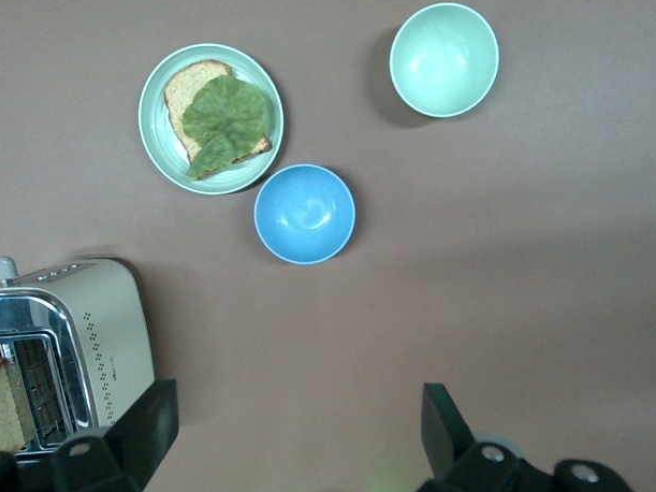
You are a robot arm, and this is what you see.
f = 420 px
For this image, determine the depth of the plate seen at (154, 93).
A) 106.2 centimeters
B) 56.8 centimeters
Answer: B
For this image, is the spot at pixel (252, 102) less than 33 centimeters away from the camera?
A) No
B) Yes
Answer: A
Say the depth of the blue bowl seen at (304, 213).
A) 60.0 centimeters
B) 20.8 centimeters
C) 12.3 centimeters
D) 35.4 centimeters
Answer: A
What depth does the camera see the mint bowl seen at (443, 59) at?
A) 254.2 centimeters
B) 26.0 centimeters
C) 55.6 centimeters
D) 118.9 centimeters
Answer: C
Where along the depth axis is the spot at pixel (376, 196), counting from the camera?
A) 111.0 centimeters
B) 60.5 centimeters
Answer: B
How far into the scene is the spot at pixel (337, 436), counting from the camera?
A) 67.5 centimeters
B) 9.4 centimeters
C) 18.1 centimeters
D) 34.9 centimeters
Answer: A
